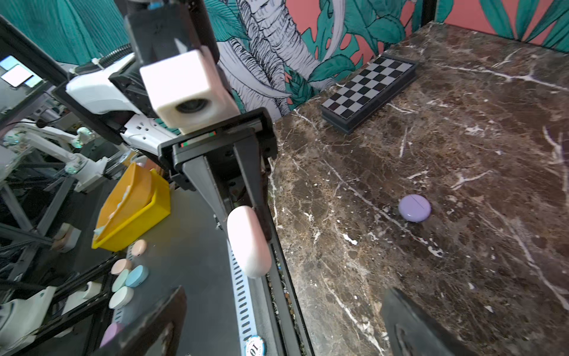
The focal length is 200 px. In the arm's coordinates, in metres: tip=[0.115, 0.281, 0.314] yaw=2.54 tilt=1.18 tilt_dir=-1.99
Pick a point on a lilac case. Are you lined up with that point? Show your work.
Lilac case: at (415, 207)
Going straight down, the gripper lands at: (357, 338)
Offset right in the image ≈ 0.142 m
Offset up in the image ≈ 0.178 m
Image right, in the arm's axes = (cos(yaw), sin(yaw)) = (cos(2.54), sin(2.54)) = (-0.824, 0.566)
Image up, in the arm's axes = (-sin(yaw), cos(yaw)) = (-0.566, -0.824)
Move = offset right × image right + offset up × image up = 0.142 × (-0.824, 0.566) + 0.178 × (-0.566, -0.824) = (-0.218, -0.066) m
Goal = tip + move = (0.115, 0.281) + (-0.218, -0.066) = (-0.103, 0.215) m
Distance to move = √((-0.218)² + (-0.066)²) = 0.228 m
Lined up (within 0.02 m)? 0.228 ≥ 0.02, so no
